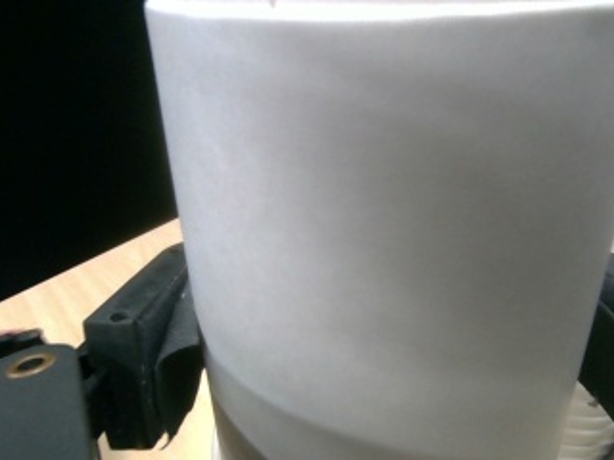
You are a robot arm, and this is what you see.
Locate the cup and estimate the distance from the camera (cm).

[396, 221], 4.6 centimeters

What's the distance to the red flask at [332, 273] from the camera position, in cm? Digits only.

No red flask in this image

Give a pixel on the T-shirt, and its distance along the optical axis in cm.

No T-shirt in this image

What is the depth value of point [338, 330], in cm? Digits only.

5.3

